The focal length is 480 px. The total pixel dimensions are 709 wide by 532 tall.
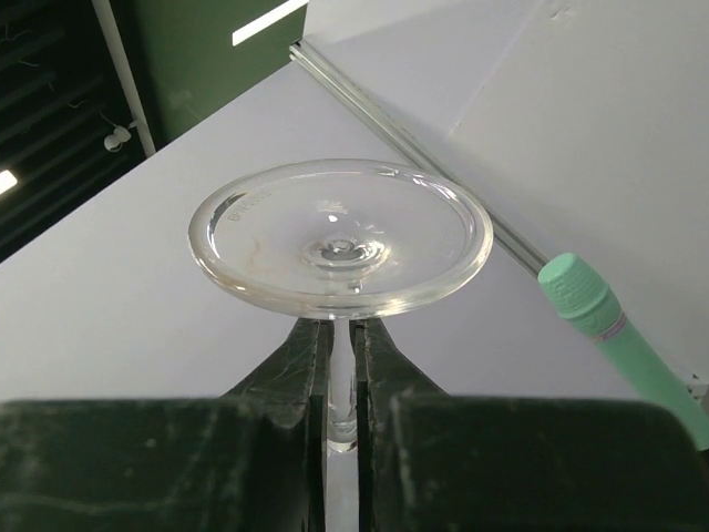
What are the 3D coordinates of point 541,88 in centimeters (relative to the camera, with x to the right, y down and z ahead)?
(25.0, -23.8, 63.9)

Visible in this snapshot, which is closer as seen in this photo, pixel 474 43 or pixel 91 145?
pixel 474 43

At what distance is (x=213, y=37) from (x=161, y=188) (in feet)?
4.097

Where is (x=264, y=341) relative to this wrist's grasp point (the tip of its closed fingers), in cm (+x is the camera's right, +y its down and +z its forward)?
(-13.5, 9.9, 58.2)

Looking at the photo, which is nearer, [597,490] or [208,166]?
[597,490]

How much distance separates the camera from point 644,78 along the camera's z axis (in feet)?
1.777

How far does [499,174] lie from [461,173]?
0.257 ft

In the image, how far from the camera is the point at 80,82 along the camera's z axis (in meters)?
1.979

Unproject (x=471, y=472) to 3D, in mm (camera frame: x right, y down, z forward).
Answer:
(8, 14, 32)

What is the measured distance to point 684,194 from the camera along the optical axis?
600 millimetres

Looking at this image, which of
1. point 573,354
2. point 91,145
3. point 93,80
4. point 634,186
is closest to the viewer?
point 634,186

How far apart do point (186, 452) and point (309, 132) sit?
873mm

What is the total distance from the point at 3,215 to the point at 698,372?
8.365 ft

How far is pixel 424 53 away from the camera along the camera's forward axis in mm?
736

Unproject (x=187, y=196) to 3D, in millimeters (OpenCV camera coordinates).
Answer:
(-272, -113, 780)

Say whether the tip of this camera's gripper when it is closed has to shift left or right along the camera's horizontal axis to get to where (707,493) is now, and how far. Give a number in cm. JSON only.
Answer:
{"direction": "right", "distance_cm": 2.6}

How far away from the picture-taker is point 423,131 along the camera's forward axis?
33.44 inches

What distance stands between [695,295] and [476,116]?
1.360 ft

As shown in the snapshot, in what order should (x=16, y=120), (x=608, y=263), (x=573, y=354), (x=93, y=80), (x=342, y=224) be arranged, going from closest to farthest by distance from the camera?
(x=342, y=224) → (x=608, y=263) → (x=573, y=354) → (x=16, y=120) → (x=93, y=80)

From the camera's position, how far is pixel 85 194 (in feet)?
7.908

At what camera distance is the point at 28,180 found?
209.8 centimetres

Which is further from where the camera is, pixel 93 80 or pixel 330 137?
pixel 93 80

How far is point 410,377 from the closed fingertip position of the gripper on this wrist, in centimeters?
5.9

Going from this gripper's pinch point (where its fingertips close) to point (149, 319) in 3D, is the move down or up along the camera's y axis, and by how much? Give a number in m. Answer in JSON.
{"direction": "down", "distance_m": 0.063}

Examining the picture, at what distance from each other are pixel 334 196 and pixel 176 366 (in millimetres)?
648

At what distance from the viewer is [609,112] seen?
59.7 centimetres

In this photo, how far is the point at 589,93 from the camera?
0.599 metres
